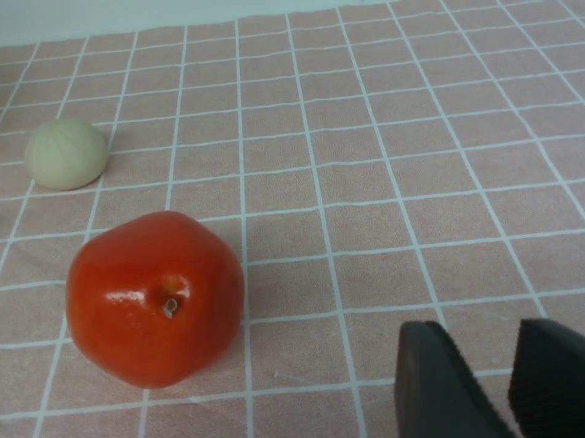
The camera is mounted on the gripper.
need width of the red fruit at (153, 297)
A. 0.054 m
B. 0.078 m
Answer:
B.
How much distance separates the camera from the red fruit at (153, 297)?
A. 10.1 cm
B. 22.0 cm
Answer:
B.
